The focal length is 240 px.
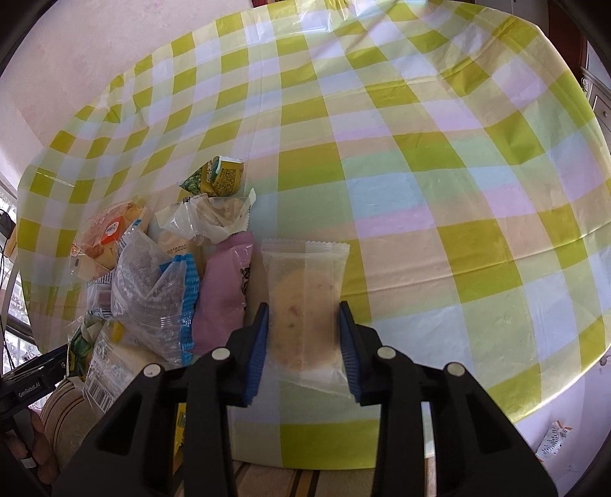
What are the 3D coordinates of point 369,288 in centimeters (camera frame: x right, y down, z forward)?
(3.9, 2.2, 13.6)

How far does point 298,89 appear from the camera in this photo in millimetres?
282

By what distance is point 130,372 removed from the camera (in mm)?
96

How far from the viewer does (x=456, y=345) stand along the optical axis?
4.17 inches

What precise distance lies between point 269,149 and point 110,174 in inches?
14.04

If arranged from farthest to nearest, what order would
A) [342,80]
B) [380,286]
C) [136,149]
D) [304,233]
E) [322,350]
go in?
1. [136,149]
2. [342,80]
3. [304,233]
4. [380,286]
5. [322,350]

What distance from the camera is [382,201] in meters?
0.16

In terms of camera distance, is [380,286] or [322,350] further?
[380,286]

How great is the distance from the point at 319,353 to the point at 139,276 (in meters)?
0.11

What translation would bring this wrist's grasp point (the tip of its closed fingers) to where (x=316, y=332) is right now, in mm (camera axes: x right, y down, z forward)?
(4, 2, -20)

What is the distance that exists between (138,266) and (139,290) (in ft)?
0.05

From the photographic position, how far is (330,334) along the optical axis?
0.11m

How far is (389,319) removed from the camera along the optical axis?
0.407 ft

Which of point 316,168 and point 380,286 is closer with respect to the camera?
point 380,286

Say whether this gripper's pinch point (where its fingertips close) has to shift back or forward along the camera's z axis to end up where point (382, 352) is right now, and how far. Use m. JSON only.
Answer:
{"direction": "back", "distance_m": 0.054}

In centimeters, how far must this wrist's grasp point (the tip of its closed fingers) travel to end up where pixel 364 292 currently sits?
3.7

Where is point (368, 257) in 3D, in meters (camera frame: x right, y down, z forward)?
(0.041, 0.004, 0.145)

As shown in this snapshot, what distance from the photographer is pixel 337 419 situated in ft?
0.34

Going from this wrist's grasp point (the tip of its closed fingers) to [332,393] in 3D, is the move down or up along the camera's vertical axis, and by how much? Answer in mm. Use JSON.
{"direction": "down", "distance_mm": 40}

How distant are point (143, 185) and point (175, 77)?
290 mm

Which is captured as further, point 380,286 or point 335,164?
point 335,164

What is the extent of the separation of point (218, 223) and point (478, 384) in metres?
0.16

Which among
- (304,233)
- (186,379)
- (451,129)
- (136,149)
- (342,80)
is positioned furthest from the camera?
(136,149)

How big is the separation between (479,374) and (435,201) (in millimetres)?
124

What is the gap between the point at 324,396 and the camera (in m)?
0.11

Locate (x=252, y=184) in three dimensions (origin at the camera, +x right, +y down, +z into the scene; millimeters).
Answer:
(-46, -60, 201)

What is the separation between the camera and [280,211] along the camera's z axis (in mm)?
179
